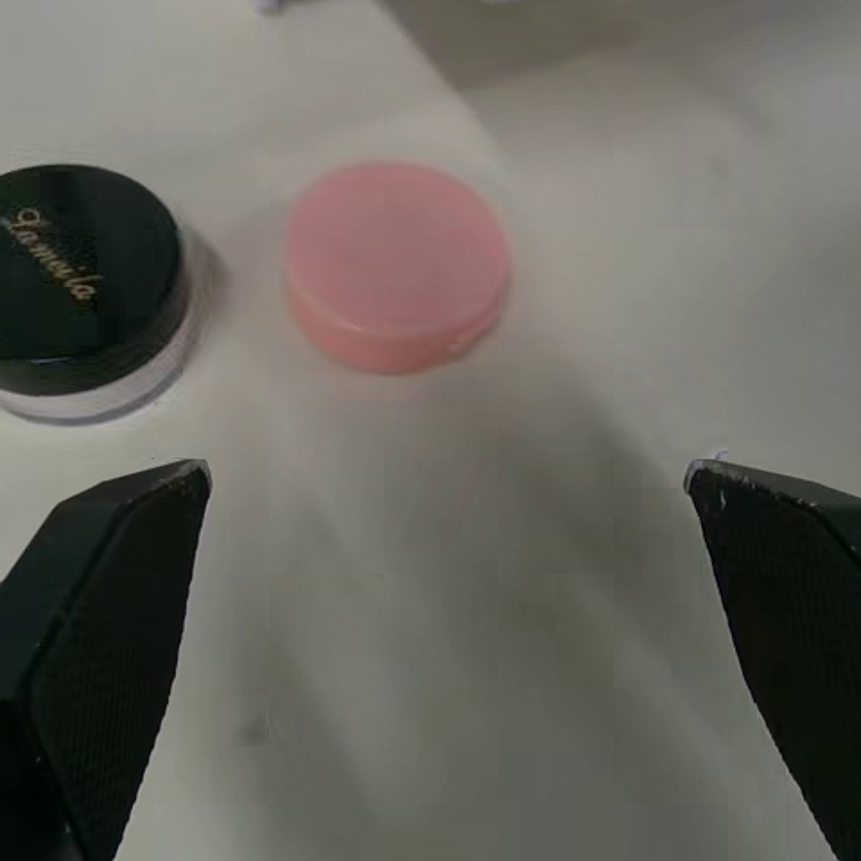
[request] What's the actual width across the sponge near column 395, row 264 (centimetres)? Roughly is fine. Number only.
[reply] 5
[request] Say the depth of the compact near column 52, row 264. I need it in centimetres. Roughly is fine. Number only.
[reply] 15
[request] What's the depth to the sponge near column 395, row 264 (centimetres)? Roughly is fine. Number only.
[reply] 17
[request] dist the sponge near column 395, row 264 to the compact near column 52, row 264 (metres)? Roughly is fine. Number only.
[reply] 0.08
